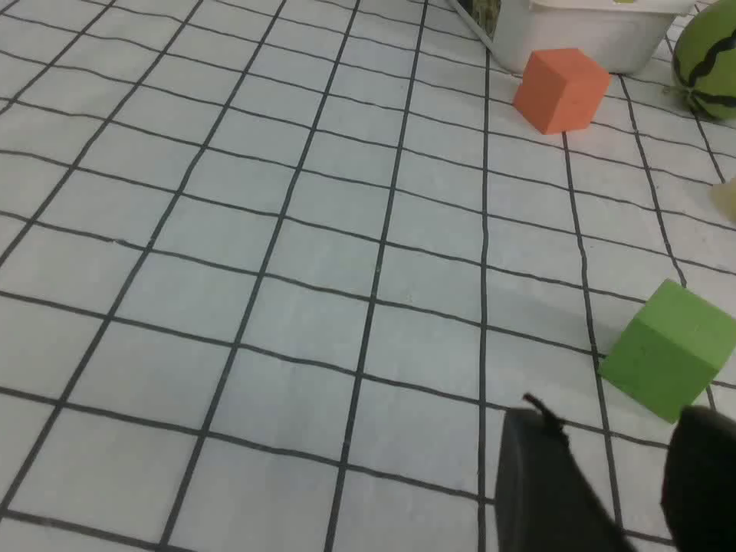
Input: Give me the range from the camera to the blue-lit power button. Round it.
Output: no blue-lit power button visible
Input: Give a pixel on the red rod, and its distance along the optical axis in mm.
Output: red rod not found
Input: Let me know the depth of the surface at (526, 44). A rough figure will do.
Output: around 449 mm
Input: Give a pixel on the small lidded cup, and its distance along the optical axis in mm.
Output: small lidded cup not found
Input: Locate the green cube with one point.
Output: (673, 349)
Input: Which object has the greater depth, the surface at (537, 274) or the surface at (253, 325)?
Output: the surface at (537, 274)
